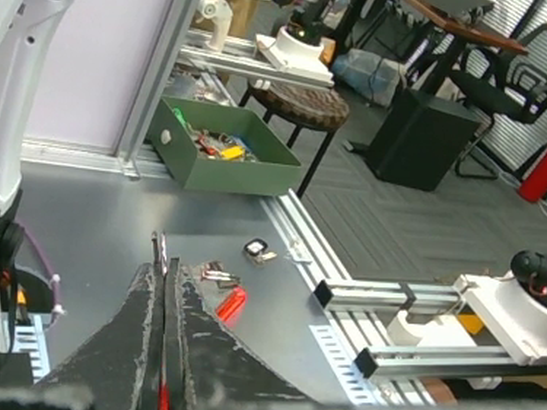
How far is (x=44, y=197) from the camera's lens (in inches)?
30.18

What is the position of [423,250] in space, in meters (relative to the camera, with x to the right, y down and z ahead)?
(0.639, 0.197, 2.890)

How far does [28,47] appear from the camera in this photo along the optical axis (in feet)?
1.365

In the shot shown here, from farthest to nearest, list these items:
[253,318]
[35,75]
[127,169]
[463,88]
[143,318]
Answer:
[463,88], [127,169], [253,318], [35,75], [143,318]

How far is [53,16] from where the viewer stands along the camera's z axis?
411mm

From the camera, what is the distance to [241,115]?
1066 millimetres

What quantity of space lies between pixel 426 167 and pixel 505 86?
1.023 meters

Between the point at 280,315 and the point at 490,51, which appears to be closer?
the point at 280,315

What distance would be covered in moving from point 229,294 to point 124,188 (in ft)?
0.729

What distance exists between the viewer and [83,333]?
0.624 metres

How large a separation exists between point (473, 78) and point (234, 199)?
3.226m

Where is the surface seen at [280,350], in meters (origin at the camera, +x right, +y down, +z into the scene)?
(0.005, 0.168, 0.740)

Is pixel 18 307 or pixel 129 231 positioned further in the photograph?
pixel 129 231

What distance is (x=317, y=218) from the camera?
269.9 cm

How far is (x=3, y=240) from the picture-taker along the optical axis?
51.0cm

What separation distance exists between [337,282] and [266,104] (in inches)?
32.71

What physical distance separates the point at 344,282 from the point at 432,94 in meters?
2.953

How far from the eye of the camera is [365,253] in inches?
103.52

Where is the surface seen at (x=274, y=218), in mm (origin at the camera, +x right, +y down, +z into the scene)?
(-2, 20, 977)

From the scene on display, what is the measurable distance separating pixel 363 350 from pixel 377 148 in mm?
2693

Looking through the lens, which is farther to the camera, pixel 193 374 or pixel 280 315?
pixel 280 315

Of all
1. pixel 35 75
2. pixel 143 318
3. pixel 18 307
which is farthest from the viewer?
pixel 18 307

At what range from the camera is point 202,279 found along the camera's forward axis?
0.778 m
